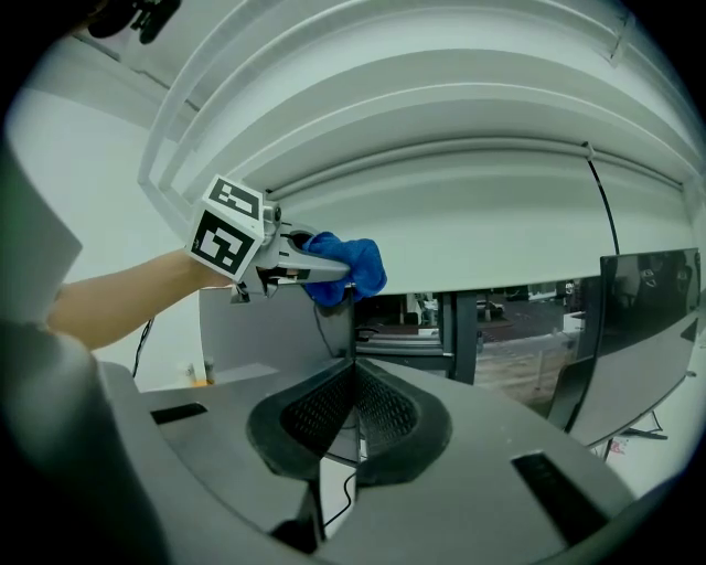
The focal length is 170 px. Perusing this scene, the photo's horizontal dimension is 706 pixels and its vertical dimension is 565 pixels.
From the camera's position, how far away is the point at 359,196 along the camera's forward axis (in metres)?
0.685

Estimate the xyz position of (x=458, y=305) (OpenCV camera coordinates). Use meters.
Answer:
(0.381, 0.099, 0.548)

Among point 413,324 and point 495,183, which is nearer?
point 495,183

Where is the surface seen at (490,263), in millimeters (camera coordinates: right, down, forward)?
(474, -51, 485)

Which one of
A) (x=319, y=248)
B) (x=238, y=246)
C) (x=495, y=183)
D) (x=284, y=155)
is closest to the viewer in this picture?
(x=238, y=246)

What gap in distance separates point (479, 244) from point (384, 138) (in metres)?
0.552

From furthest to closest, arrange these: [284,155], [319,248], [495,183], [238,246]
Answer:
[284,155] > [495,183] > [319,248] > [238,246]

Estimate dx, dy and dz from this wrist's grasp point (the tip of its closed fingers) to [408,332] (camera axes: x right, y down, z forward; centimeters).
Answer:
(26.8, 20.8, 64.7)

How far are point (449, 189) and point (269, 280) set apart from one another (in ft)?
2.233

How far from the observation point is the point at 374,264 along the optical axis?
0.761 ft

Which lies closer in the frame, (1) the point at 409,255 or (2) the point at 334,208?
(1) the point at 409,255

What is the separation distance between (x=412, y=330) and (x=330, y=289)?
634mm

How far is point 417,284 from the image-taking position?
582 mm

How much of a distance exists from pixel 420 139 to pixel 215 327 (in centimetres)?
101.2

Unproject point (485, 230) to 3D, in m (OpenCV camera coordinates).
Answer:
(0.470, -0.171, 0.492)

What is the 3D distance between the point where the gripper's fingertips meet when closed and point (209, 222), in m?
0.155

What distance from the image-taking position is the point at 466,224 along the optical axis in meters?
0.521

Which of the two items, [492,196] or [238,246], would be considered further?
[492,196]

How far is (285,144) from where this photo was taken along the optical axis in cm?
60.3

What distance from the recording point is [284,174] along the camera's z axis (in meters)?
0.747

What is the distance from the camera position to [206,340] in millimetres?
439

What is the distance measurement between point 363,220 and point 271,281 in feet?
1.822

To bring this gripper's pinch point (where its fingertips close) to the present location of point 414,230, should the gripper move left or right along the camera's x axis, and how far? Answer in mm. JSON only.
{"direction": "right", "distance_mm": 233}

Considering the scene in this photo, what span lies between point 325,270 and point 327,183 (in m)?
0.716

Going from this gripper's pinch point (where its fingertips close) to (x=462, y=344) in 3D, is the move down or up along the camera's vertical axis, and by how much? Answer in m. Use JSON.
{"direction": "down", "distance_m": 0.195}

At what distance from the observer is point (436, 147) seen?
21.06 inches

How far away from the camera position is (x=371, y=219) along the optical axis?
659 millimetres
